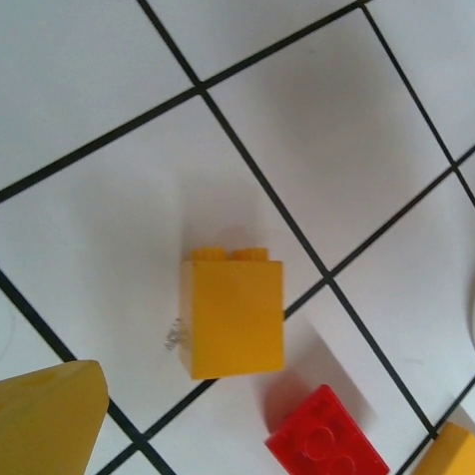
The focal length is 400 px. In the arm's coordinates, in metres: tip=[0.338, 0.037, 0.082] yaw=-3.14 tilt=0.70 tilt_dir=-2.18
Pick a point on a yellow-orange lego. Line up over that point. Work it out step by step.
Yellow-orange lego: pixel (232, 314)
Spot straight below the gripper: (240, 350)
Offset right in the image ≈ -0.003 m
Offset up in the image ≈ 0.012 m
Image right, in the arm's axes = (cos(yaw), sin(yaw)) = (cos(-3.14), sin(-3.14)) = (-1.000, -0.002)
Image up, in the arm's axes = (-sin(yaw), cos(yaw)) = (0.002, -1.000)
Move = offset right × image right + offset up × image up = -0.003 × (-1.000, -0.002) + 0.012 × (0.002, -1.000) = (0.003, -0.012) m
New position = tip + move = (0.338, 0.037) + (0.003, -0.012) = (0.341, 0.025) m
Distance to move = √(0.003² + (-0.012)²) = 0.012 m
Already lined up (within 0.02 m)? 0.012 < 0.02, so yes
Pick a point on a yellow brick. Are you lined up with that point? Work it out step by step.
Yellow brick: pixel (456, 454)
Spot straight below the gripper: (240, 350)
Offset right in the image ≈ 0.112 m
Offset up in the image ≈ -0.059 m
Image right, in the arm's axes = (cos(yaw), sin(yaw)) = (cos(-3.14), sin(-3.14)) = (-1.000, -0.002)
Image up, in the arm's axes = (-sin(yaw), cos(yaw)) = (0.002, -1.000)
Move = offset right × image right + offset up × image up = 0.112 × (-1.000, -0.002) + (-0.059) × (0.002, -1.000) = (-0.112, 0.059) m
New position = tip + move = (0.338, 0.037) + (-0.112, 0.059) = (0.226, 0.096) m
Distance to move = √((-0.112)² + 0.059²) = 0.127 m
Lined up (within 0.02 m)? 0.127 ≥ 0.02, so no
